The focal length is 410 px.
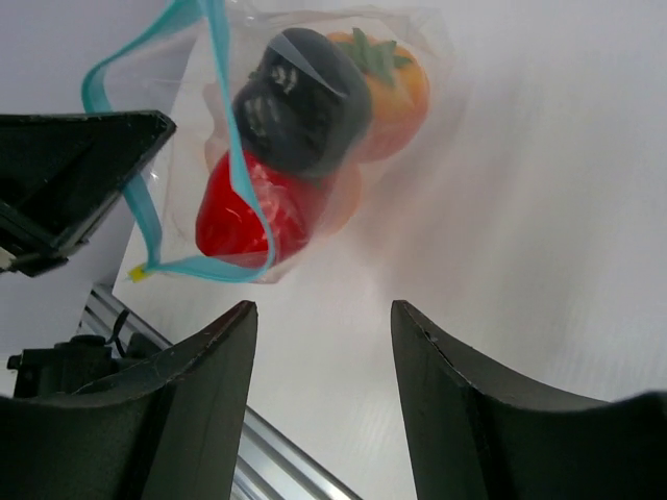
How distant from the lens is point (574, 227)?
250 mm

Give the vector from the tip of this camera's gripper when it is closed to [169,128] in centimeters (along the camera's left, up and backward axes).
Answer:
(8.0, 8.4, -5.9)

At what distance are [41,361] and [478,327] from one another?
39.1 centimetres

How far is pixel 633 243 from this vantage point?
0.230m

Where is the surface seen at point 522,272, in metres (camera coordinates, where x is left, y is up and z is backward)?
(-0.123, -0.012, -0.264)

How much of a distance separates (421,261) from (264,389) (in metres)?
0.196

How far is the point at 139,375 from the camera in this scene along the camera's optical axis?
0.266 ft

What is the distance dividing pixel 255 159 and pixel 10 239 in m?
0.113

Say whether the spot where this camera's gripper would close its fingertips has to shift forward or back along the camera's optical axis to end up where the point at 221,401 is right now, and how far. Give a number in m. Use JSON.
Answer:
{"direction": "back", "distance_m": 0.050}

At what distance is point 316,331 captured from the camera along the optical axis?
363 mm

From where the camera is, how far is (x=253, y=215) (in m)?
0.204

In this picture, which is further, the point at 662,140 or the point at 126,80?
the point at 126,80

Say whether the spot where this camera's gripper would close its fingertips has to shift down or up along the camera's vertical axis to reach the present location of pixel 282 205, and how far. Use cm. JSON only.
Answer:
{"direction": "up", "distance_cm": 4.3}

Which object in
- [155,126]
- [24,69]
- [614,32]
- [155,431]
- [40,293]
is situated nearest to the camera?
[155,431]

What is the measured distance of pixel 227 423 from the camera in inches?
4.14

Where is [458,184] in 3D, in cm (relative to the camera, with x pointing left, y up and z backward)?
(-9.4, 5.2, -30.7)

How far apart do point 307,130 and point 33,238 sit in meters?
0.132

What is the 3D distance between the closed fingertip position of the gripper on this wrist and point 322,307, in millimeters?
216

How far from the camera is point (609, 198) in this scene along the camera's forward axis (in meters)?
0.242

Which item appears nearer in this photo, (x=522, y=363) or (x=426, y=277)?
(x=522, y=363)

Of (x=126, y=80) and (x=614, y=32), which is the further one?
(x=126, y=80)

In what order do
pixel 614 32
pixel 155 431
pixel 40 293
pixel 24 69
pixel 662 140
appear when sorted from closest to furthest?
pixel 155 431 → pixel 662 140 → pixel 614 32 → pixel 24 69 → pixel 40 293

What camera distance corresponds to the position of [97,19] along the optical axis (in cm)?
61.2

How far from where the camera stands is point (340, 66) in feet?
0.629

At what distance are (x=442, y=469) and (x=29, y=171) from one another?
0.207 meters

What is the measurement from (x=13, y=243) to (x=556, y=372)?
29.0 centimetres

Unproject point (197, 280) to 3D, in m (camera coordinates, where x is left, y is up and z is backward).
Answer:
(0.166, -0.033, -0.497)
